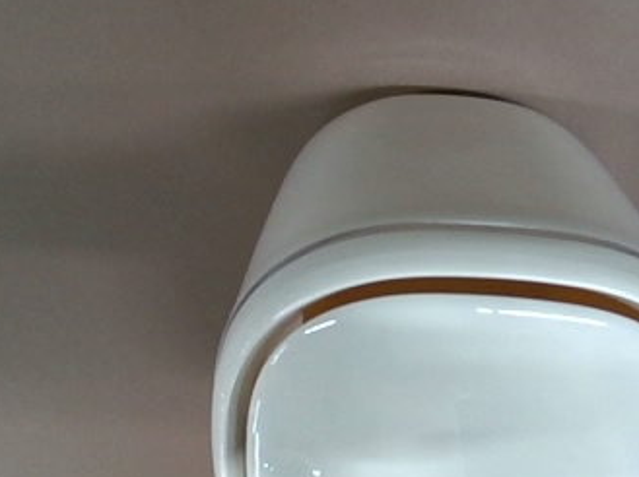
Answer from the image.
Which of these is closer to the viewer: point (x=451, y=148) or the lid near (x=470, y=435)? the lid near (x=470, y=435)
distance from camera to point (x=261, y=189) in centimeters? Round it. 30 centimeters
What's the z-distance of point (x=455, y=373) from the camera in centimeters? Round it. 17 centimeters
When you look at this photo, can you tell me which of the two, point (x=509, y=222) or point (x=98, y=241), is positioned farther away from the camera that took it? point (x=98, y=241)
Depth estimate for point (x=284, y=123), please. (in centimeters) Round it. 29 centimeters
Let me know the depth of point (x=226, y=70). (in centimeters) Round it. 28 centimeters
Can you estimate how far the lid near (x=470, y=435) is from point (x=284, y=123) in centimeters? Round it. 15 centimeters
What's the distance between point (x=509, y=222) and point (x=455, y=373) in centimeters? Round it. 4 centimeters
